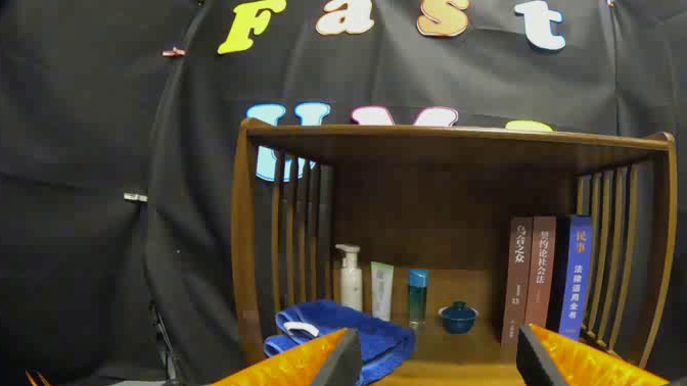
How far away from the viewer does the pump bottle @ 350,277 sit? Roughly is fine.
64 cm.
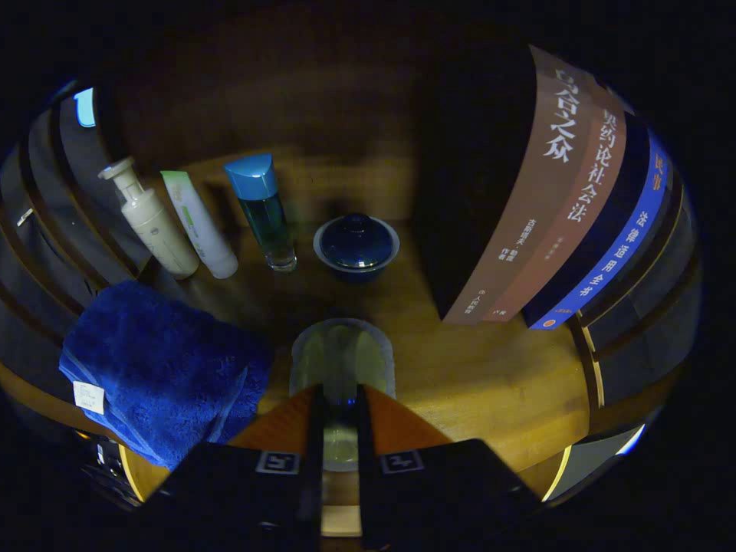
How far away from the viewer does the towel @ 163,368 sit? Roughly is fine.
12 cm.
